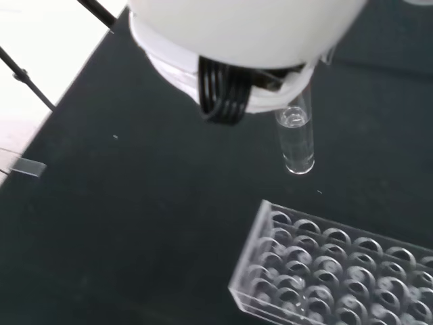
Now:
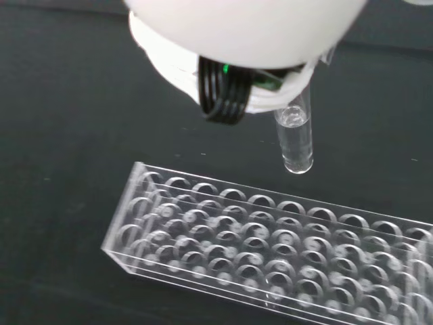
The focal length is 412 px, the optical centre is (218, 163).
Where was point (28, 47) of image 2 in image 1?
[146, 73]
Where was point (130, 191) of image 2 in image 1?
[257, 229]
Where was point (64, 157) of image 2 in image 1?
[179, 183]
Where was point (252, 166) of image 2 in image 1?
[374, 211]
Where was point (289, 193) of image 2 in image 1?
[417, 245]
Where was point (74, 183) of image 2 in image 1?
[188, 210]
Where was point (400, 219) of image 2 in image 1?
out of view
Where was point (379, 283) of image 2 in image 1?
out of view
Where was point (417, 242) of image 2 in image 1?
out of view
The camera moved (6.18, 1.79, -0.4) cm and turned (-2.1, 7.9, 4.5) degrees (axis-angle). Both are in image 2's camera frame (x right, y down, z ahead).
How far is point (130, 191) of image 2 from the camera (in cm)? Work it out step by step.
In image 1: (257, 229)
Lens distortion: small
With the camera's turn undone = (257, 229) rotated by (2.1, -7.9, -4.5) degrees = (204, 212)
Disparity in x = 204 - 130 = 74 px
Pixels from centre = 204 - 218 = -14 px
Depth = (focal length * move right - pixels from centre * move ahead) / disparity = (412 * 6.18 - (-14) * (-0.4)) / 74 = (2546.16 - 5.6) / 74 = 2540.56 / 74 = 34.3 cm
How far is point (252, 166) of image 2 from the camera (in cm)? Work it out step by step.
In image 1: (374, 211)
Lens distortion: small
With the camera's turn undone = (374, 211) rotated by (2.1, -7.9, -4.5) degrees = (314, 184)
Disparity in x = 314 - 252 = 62 px
Pixels from centre = 314 - 218 = 96 px
Depth = (focal length * move right - pixels from centre * move ahead) / disparity = (412 * 6.18 - 96 * (-0.4)) / 62 = (2546.16 - (-38.4)) / 62 = 2584.56 / 62 = 41.7 cm
